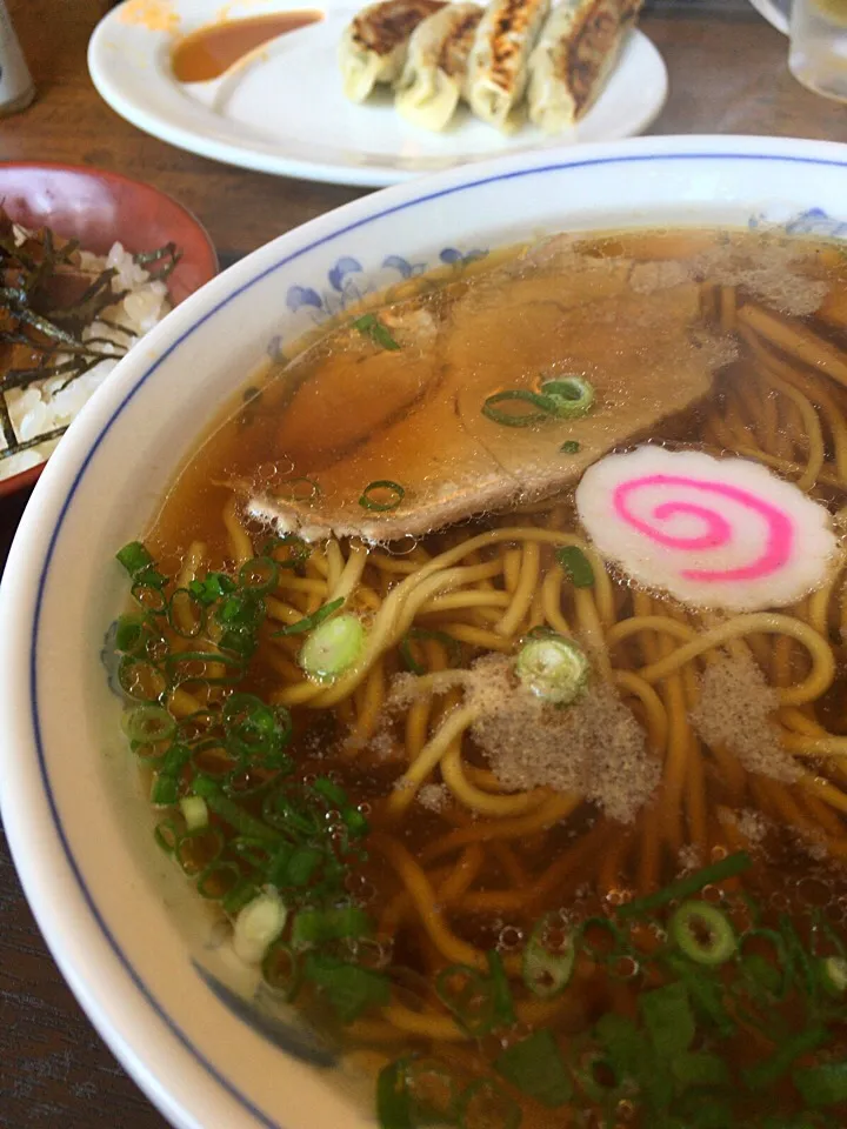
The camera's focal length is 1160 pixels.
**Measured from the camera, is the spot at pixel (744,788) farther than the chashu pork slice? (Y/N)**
N

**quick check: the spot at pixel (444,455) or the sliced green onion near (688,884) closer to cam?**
Between the sliced green onion near (688,884) and the spot at pixel (444,455), the nearer to the camera turns out to be the sliced green onion near (688,884).

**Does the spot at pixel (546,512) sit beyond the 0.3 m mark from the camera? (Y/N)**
N

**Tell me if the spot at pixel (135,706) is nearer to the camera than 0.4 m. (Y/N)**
Y

